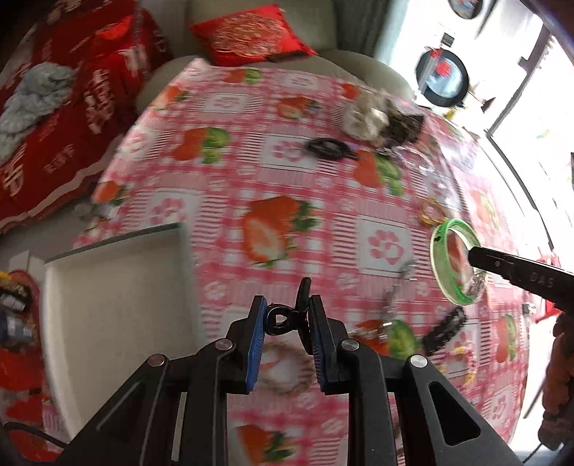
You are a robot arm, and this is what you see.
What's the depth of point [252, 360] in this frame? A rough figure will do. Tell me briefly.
About 68 millimetres.
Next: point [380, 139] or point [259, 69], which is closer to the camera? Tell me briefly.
Point [380, 139] sits closer.
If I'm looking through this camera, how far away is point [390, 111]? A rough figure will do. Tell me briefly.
313 millimetres from the camera.
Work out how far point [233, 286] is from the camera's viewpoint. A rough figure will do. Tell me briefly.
I'd estimate 206 millimetres.
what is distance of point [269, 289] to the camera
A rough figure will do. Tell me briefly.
Close to 208 millimetres.
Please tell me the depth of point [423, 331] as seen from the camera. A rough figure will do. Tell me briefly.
That's 198 millimetres.
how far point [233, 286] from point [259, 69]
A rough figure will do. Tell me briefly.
Close to 482 millimetres.
